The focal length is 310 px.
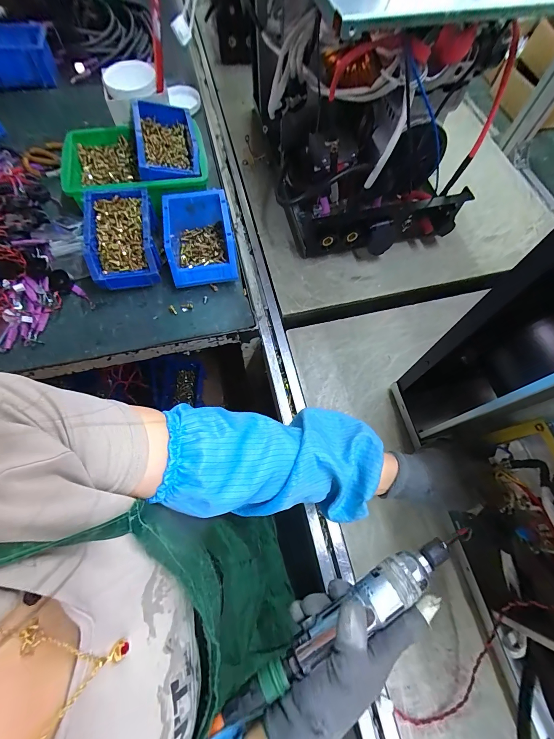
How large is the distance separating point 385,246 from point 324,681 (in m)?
0.595

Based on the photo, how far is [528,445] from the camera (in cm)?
34.9

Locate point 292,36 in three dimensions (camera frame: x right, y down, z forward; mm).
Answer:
(23, -486, 447)

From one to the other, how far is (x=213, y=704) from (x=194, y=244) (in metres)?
0.587

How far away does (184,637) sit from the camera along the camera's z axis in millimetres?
228

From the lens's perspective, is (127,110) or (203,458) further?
(127,110)

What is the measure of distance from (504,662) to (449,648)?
0.056 meters

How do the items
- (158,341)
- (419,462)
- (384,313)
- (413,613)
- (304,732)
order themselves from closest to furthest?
(304,732)
(413,613)
(419,462)
(158,341)
(384,313)

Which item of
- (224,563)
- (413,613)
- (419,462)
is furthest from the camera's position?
(224,563)

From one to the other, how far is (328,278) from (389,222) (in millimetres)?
135

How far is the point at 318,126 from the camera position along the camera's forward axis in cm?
60.1

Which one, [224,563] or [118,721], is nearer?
[118,721]

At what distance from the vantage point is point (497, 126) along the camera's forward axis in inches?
29.90

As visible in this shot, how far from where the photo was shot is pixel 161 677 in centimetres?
20.0

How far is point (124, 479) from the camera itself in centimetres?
23.1

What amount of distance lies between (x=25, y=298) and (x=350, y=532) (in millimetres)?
616

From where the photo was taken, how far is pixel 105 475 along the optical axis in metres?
0.224

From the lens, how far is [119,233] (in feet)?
1.654

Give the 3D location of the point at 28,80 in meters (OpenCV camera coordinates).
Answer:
(-0.573, -0.668, 0.707)

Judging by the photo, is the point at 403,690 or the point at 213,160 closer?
the point at 403,690

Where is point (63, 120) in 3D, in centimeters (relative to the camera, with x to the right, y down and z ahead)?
(-50.3, -58.7, 72.1)

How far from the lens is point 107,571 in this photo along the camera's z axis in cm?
19.3

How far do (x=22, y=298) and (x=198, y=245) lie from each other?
29.8 centimetres
